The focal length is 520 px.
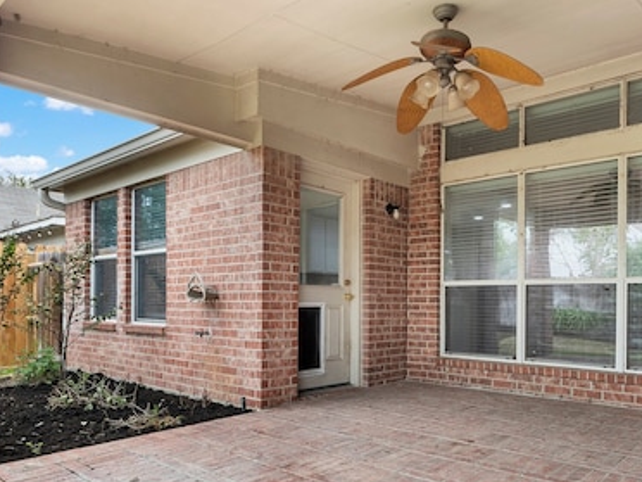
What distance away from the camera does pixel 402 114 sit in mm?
3814

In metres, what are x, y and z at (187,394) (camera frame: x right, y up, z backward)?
(-1.30, -1.55, -5.37)

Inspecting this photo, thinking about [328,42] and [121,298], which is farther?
[121,298]

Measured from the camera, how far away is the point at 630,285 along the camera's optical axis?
418cm

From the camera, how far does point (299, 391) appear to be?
5193 millimetres

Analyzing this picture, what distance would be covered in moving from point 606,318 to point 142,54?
4433 millimetres

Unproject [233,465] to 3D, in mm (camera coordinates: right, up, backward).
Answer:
(-501, -1337, -3121)

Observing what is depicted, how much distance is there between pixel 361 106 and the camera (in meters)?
5.42

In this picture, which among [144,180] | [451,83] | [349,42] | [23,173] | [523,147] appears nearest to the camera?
[451,83]

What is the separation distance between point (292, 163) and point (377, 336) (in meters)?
2.07

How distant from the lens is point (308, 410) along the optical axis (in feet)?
14.7

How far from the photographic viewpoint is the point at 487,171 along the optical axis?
5273mm

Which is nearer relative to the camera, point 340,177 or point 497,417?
point 497,417

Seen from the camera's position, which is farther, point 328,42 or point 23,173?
point 23,173

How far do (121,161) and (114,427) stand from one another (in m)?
3.13

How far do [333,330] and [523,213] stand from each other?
7.54ft

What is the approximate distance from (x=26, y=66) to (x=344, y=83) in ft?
8.14

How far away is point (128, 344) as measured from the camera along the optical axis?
626 cm

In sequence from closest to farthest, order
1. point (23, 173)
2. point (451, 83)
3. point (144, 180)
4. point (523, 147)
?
point (451, 83) → point (523, 147) → point (144, 180) → point (23, 173)

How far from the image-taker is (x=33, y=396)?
5.53m

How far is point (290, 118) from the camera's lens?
16.1 ft

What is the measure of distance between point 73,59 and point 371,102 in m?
2.68

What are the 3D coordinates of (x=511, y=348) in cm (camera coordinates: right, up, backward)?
(192, -108, -495)
